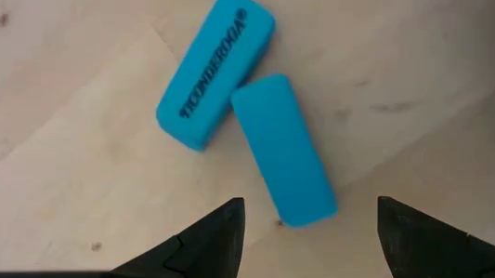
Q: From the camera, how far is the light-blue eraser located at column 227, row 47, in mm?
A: ~100 mm
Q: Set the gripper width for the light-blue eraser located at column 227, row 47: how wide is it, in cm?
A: ~2.0 cm
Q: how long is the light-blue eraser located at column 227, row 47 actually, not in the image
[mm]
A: ~53 mm
